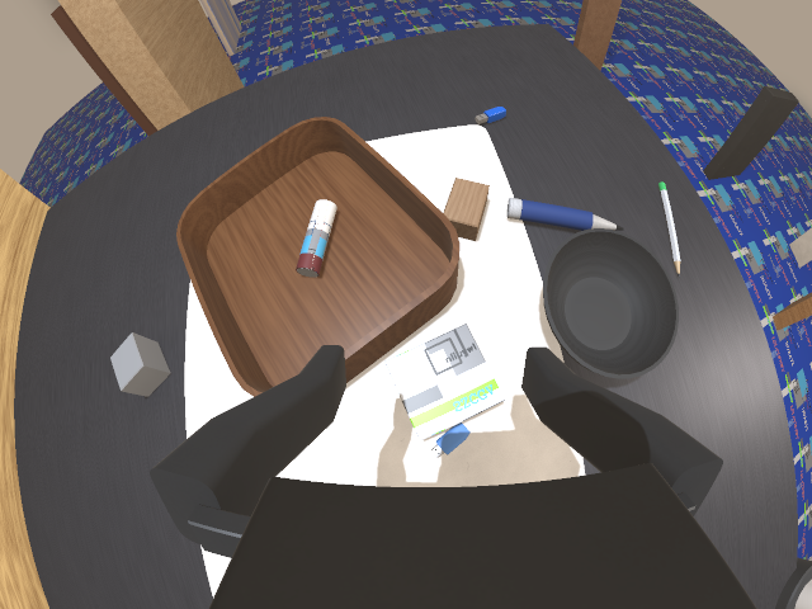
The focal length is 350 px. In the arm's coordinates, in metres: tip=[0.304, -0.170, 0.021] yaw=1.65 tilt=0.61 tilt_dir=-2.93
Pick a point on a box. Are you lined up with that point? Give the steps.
Box: at (444, 382)
Spot straight below the gripper: (439, 393)
Offset right in the image ≈ 0.004 m
Offset up in the image ≈ 0.008 m
Image right, in the arm's axes = (cos(yaw), sin(yaw)) = (cos(1.65), sin(1.65)) = (-0.079, 0.997)
Image up, in the arm's axes = (-sin(yaw), cos(yaw)) = (-0.997, -0.079)
Move = offset right · image right + offset up · image up = 0.004 · (-0.079, 0.997) + 0.008 · (-0.997, -0.079) = (-0.008, 0.003) m
New position = tip + move = (0.304, -0.170) + (-0.008, 0.003) = (0.296, -0.167) m
Distance to move = √((-0.008)² + 0.003²) = 0.009 m
Lined up (within 0.02 m)? 0.009 < 0.02, so yes
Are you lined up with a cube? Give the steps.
Cube: at (140, 366)
Spot straight below the gripper: (439, 393)
Offset right in the image ≈ -0.266 m
Offset up in the image ≈ 0.005 m
Image right, in the arm's axes = (cos(yaw), sin(yaw)) = (cos(1.65), sin(1.65)) = (-0.079, 0.997)
Image up, in the arm's axes = (-sin(yaw), cos(yaw)) = (-0.997, -0.079)
Move = offset right · image right + offset up · image up = -0.266 · (-0.079, 0.997) + 0.005 · (-0.997, -0.079) = (0.016, -0.266) m
New position = tip + move = (0.304, -0.170) + (0.016, -0.266) = (0.320, -0.436) m
Distance to move = √(0.016² + (-0.266)²) = 0.266 m
Lined up (within 0.02 m)? 0.266 ≥ 0.02, so no
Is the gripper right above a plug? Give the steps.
Plug: at (451, 439)
Spot straight below the gripper: (439, 393)
Offset right in the image ≈ 0.008 m
Offset up in the image ≈ -0.034 m
Image right, in the arm's axes = (cos(yaw), sin(yaw)) = (cos(1.65), sin(1.65)) = (-0.079, 0.997)
Image up, in the arm's axes = (-sin(yaw), cos(yaw)) = (-0.997, -0.079)
Move = offset right · image right + offset up · image up = 0.008 · (-0.079, 0.997) + (-0.034) · (-0.997, -0.079) = (0.033, 0.011) m
New position = tip + move = (0.304, -0.170) + (0.033, 0.011) = (0.337, -0.159) m
Distance to move = √(0.033² + 0.011²) = 0.035 m
Lined up (within 0.02 m)? 0.035 ≥ 0.02, so no
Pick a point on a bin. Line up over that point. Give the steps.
Bin: at (358, 265)
Spot straight below the gripper: (439, 393)
Offset right in the image ≈ -0.070 m
Offset up in the image ≈ 0.110 m
Image right, in the arm's axes = (cos(yaw), sin(yaw)) = (cos(1.65), sin(1.65)) = (-0.079, 0.997)
Image up, in the arm's axes = (-sin(yaw), cos(yaw)) = (-0.997, -0.079)
Move = offset right · image right + offset up · image up = -0.070 · (-0.079, 0.997) + 0.110 · (-0.997, -0.079) = (-0.104, -0.078) m
New position = tip + move = (0.304, -0.170) + (-0.104, -0.078) = (0.200, -0.248) m
Distance to move = √((-0.104)² + (-0.078)²) = 0.130 m
Lined up to begin with (within 0.02 m)? 0.130 ≥ 0.02, so no
